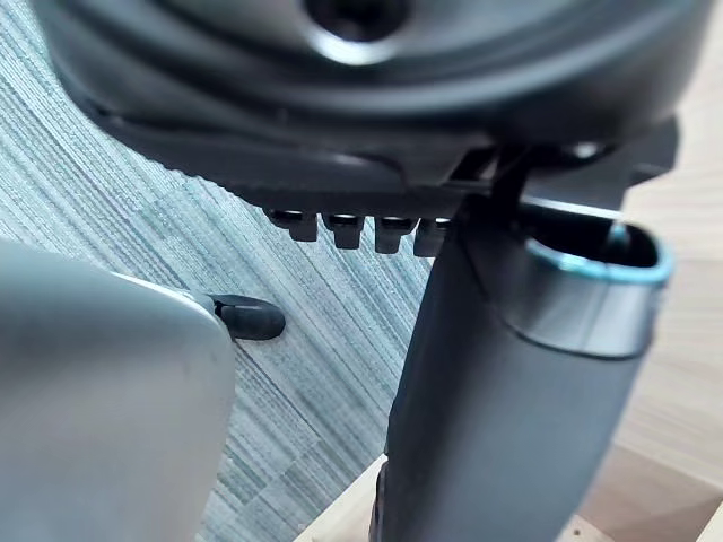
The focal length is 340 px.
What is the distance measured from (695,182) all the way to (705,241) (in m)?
0.046

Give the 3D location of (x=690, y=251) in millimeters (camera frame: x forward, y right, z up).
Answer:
(265, 251, 29)

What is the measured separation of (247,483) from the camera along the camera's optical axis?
1.936 feet

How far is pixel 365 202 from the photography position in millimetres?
80

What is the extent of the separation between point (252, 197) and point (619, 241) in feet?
0.260

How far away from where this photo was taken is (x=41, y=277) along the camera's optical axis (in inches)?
3.98

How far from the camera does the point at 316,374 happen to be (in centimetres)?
62.3

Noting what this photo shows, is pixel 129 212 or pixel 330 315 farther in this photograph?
pixel 330 315

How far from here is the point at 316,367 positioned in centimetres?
62.2

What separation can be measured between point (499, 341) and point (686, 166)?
30.3 centimetres

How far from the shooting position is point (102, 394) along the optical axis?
10.9 cm

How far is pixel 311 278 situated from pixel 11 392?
52.6cm

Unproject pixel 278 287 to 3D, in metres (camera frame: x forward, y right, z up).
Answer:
(0.588, -0.170, 0.002)

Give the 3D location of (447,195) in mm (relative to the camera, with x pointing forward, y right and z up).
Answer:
(66, 14, 18)

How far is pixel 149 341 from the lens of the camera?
13.0cm

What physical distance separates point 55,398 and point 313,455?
605 millimetres

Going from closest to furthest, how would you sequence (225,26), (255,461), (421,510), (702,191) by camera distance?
(225,26)
(421,510)
(702,191)
(255,461)

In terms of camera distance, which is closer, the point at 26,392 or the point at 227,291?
the point at 26,392

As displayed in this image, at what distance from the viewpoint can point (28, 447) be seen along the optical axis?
8.6 centimetres

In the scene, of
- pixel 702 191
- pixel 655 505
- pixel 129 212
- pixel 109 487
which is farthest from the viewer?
pixel 129 212

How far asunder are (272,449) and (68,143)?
0.568 m

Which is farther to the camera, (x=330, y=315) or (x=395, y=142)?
(x=330, y=315)

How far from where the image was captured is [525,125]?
44 mm
